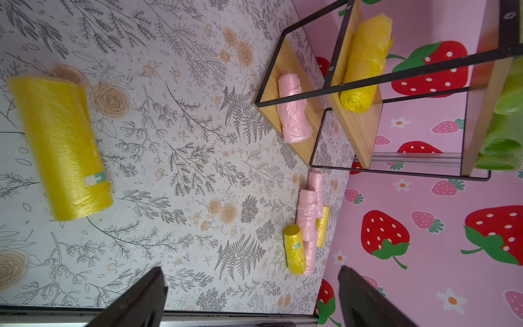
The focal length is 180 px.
distance from fingertips to the yellow roll @ (49,100)	23 cm.
